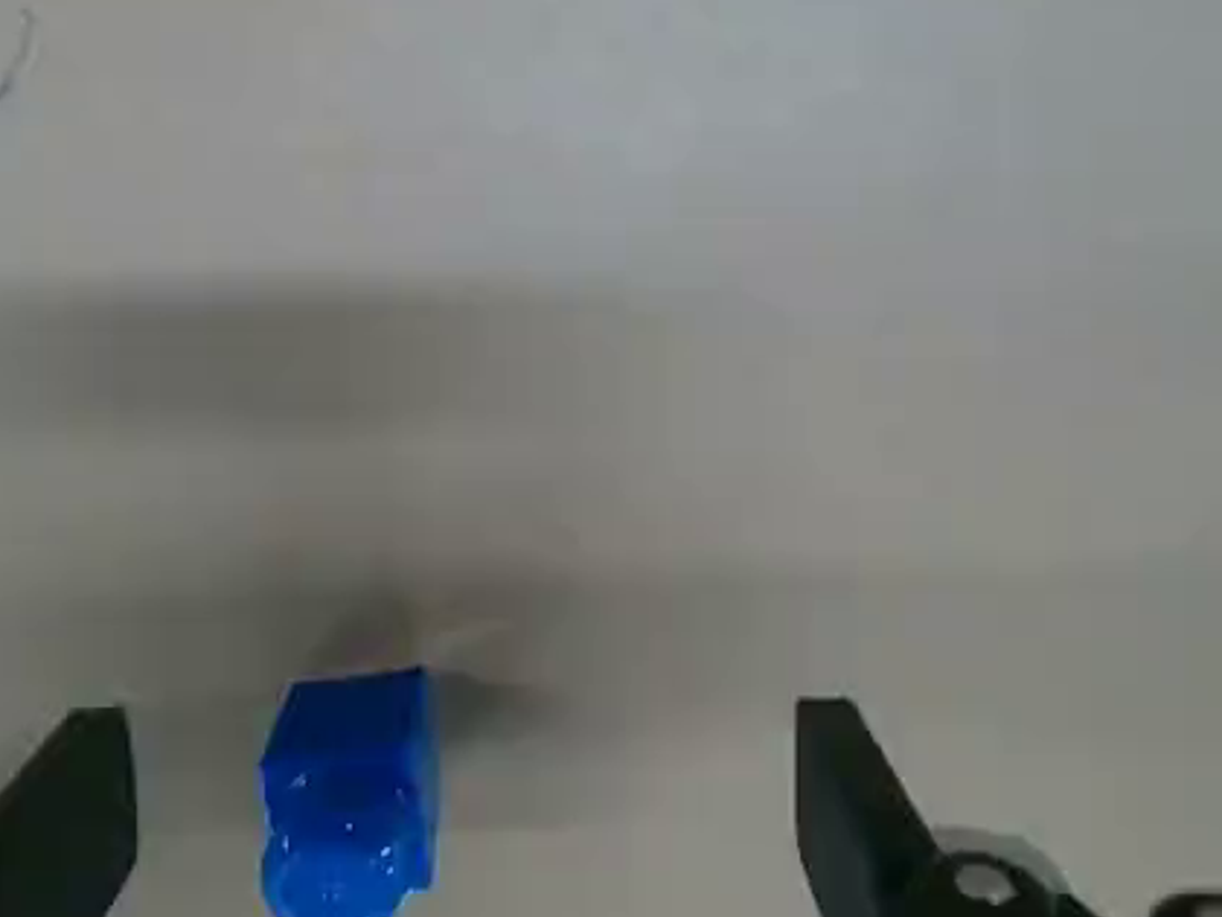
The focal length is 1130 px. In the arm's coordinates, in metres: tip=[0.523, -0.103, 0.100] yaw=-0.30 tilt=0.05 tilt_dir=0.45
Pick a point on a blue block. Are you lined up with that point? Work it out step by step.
Blue block: pixel (347, 761)
Where the gripper would land: (485, 529)
Error right in the image ≈ -0.025 m
Error up in the image ≈ -0.033 m
Image right, in the arm's axes = (cos(yaw), sin(yaw)) = (cos(-0.30), sin(-0.30)) = (0.955, -0.296)
Image up, in the arm's axes = (-sin(yaw), cos(yaw)) = (0.296, 0.955)
Move = error right × image right + error up × image up = -0.025 × (0.955, -0.296) + (-0.033) × (0.296, 0.955) = (-0.034, -0.024) m
Goal = tip + move = (0.523, -0.103) + (-0.034, -0.024) = (0.489, -0.127) m
Distance to move = √((-0.034)² + (-0.024)²) = 0.042 m
Lined up (within 0.02 m)? 0.042 ≥ 0.02, so no
